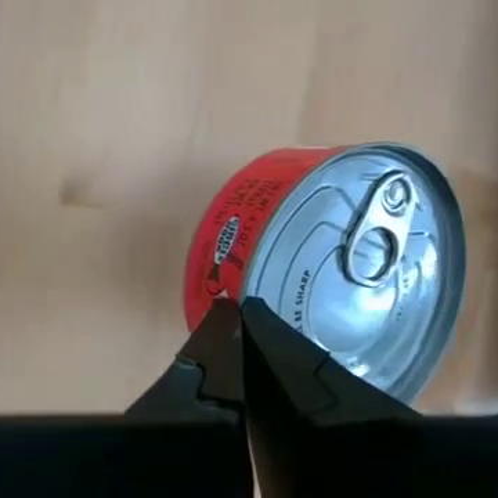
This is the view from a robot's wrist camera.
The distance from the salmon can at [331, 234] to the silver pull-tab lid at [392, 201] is 2 cm.
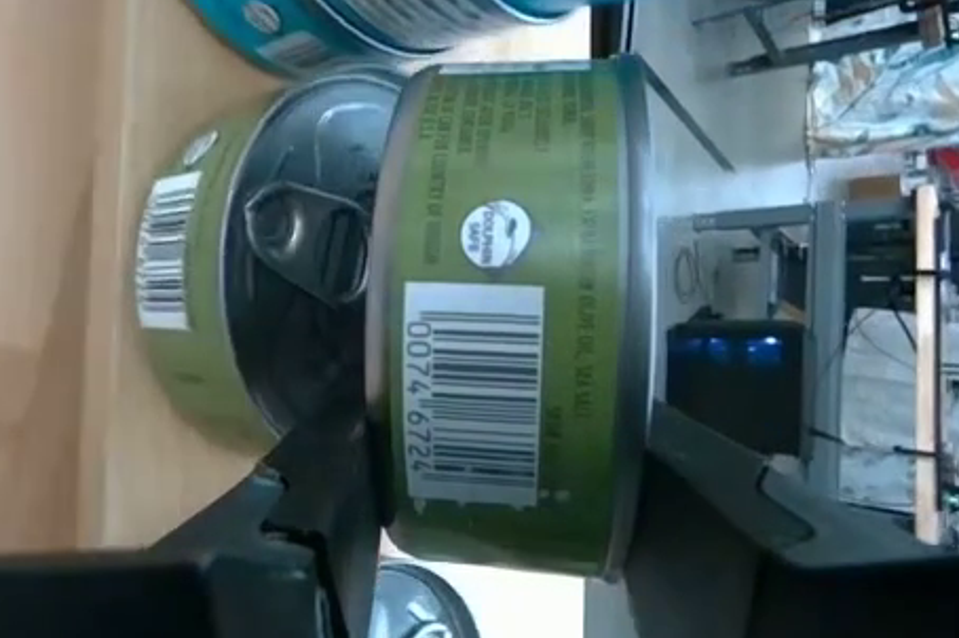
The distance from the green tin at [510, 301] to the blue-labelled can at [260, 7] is 9 cm.
